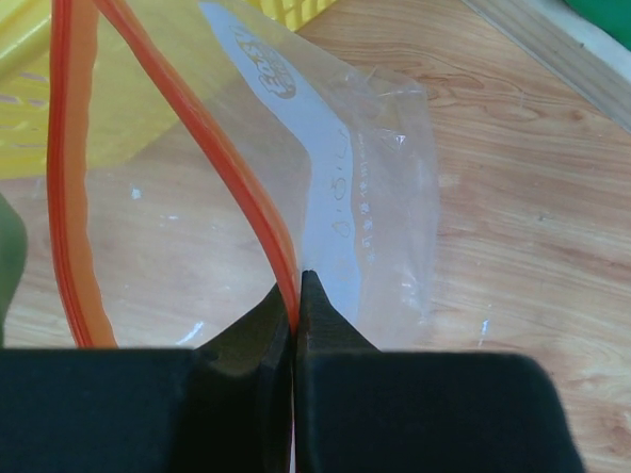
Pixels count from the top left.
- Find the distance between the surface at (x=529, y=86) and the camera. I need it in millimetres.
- The depth of the surface at (x=529, y=86) is 334mm.
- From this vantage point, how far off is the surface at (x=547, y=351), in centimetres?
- The surface at (x=547, y=351) lies at roughly 35.5cm from the camera.
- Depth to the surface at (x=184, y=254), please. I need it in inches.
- Looking through the camera, the surface at (x=184, y=254) is about 14.6in away.
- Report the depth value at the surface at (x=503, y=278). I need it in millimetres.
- The surface at (x=503, y=278) has a depth from the camera of 351mm.
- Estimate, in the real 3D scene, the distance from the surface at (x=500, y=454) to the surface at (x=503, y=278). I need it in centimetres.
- The surface at (x=503, y=278) lies at a distance from the surface at (x=500, y=454) of about 35.6cm.
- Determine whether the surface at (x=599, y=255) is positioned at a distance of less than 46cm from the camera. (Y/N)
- Y
